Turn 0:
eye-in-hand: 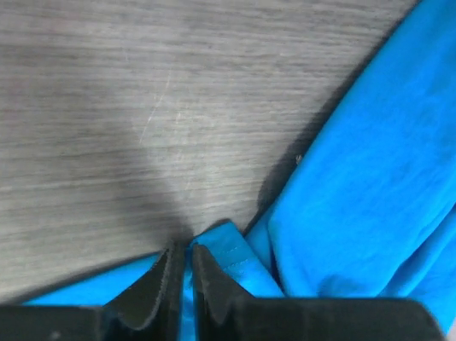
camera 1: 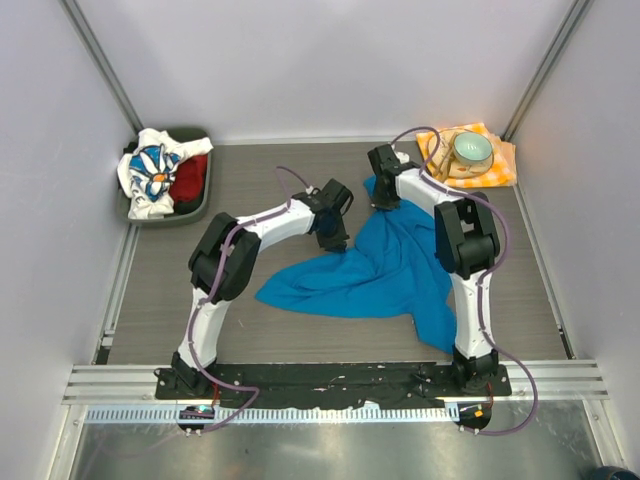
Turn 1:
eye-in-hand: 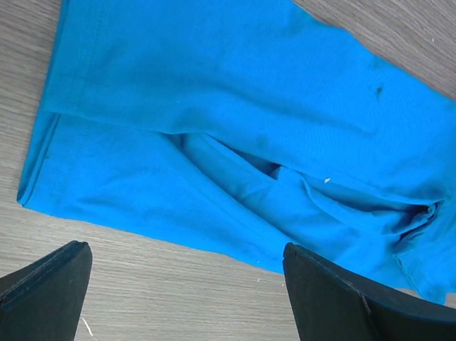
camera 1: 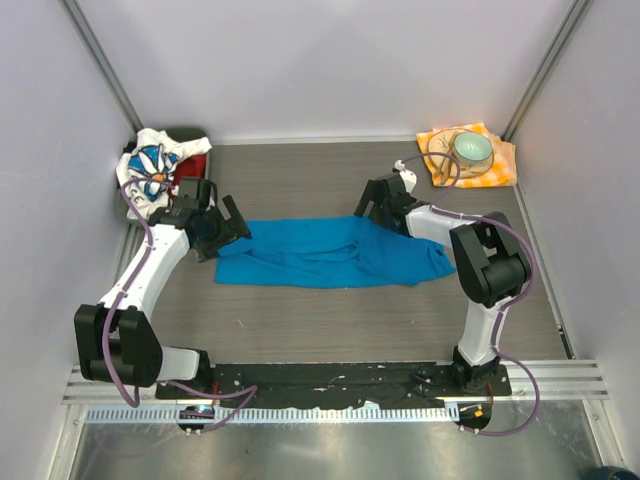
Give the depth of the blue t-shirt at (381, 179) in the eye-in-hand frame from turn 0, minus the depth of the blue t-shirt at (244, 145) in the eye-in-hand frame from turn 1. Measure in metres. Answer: -0.117 m
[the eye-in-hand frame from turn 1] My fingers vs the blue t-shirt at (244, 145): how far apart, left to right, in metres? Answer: 0.044 m to the right
